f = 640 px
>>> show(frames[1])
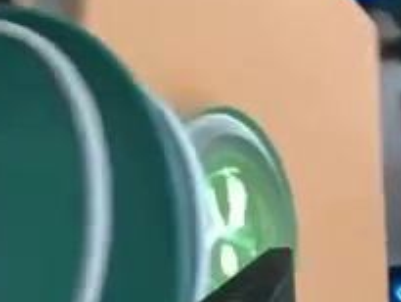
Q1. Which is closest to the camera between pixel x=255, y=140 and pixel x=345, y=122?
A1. Pixel x=255, y=140

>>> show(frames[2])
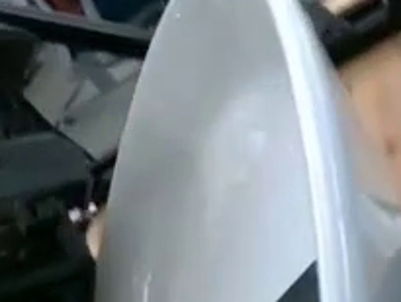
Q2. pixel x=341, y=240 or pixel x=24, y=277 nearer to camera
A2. Pixel x=341, y=240

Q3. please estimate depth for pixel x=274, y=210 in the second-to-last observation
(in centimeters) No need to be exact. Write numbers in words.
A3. Sixty-nine centimetres

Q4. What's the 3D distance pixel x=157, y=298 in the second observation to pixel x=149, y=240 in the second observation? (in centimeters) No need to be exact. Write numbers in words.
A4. Two centimetres

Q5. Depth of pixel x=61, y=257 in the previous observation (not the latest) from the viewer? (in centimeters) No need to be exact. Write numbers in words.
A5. Twenty-three centimetres

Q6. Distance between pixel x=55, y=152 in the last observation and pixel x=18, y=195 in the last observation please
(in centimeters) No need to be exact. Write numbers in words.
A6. Two centimetres

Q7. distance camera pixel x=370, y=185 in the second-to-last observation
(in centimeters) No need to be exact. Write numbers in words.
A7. One hundred three centimetres

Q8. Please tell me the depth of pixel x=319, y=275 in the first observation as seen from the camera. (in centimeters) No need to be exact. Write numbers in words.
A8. Eighty-two centimetres

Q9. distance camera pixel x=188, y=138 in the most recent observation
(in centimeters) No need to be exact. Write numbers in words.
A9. Twenty centimetres

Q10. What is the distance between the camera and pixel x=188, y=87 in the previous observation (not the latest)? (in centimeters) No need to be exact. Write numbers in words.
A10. Sixty-six centimetres

